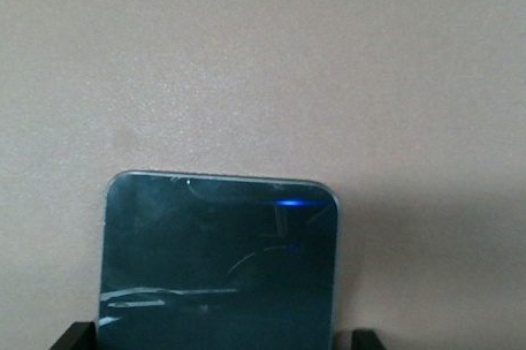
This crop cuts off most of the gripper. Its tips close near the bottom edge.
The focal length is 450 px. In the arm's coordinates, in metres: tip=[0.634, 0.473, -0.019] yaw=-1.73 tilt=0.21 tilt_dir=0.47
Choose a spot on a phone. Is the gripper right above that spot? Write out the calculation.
Phone: pixel (220, 267)
Where the gripper would land: (227, 336)
Offset right in the picture ≈ 0.003 m
Offset up in the picture ≈ 0.030 m
Picture right, in the arm's axes = (cos(yaw), sin(yaw)) = (cos(-1.73), sin(-1.73)) = (-0.159, -0.987)
Picture up, in the arm's axes = (-sin(yaw), cos(yaw)) = (0.987, -0.159)
Move = offset right × picture right + offset up × picture up = 0.003 × (-0.159, -0.987) + 0.030 × (0.987, -0.159) = (0.029, -0.008) m
New position = tip + move = (0.634, 0.473) + (0.029, -0.008) = (0.663, 0.465) m
Length of the move = √(0.029² + (-0.008)²) = 0.030 m
Lined up (within 0.02 m)? 0.030 ≥ 0.02, so no
